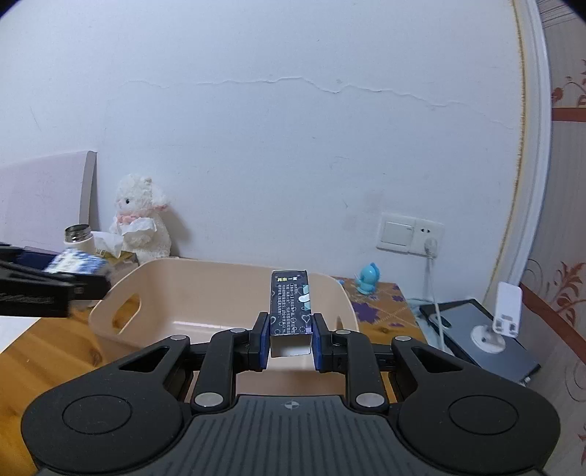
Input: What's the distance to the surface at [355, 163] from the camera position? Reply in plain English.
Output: Relative to the camera, the surface at [355, 163] sits at a depth of 57.3 centimeters.
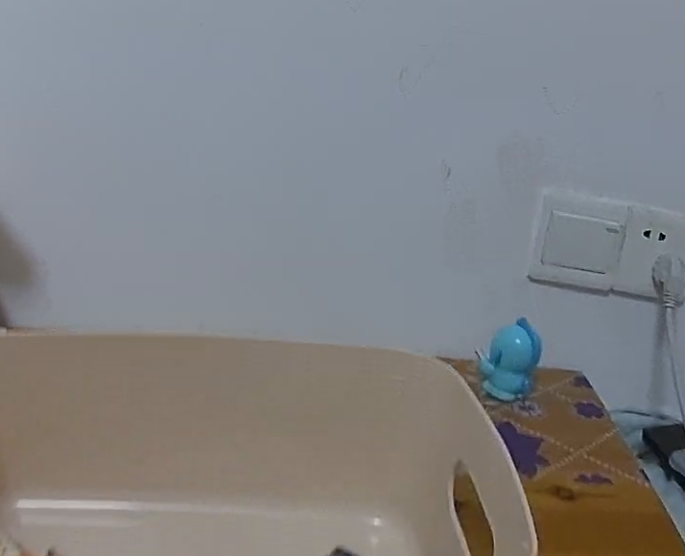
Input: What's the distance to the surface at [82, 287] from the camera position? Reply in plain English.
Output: Relative to the camera, the surface at [82, 287] sits at a depth of 64.5 centimeters.
